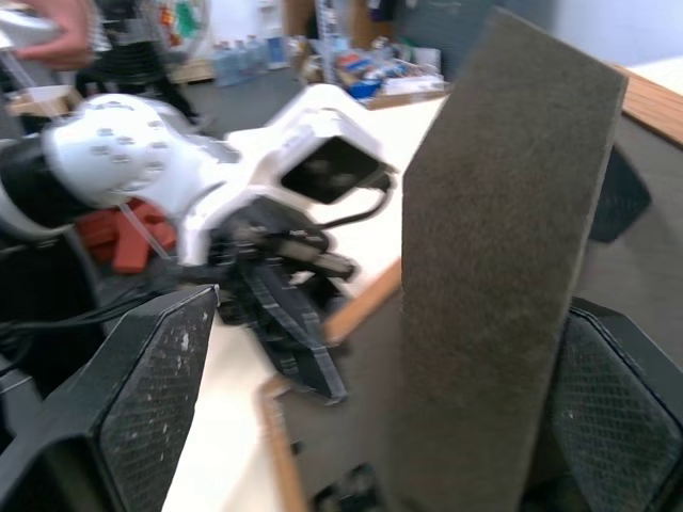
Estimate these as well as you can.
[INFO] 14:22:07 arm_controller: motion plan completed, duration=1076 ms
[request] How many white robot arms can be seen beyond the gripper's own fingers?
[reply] There is one white robot arm.
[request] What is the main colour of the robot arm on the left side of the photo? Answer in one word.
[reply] White
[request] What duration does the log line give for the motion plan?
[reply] 1076 ms
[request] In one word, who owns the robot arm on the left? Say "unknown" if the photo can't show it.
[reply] Unknown
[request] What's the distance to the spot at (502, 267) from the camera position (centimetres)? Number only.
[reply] 8.0
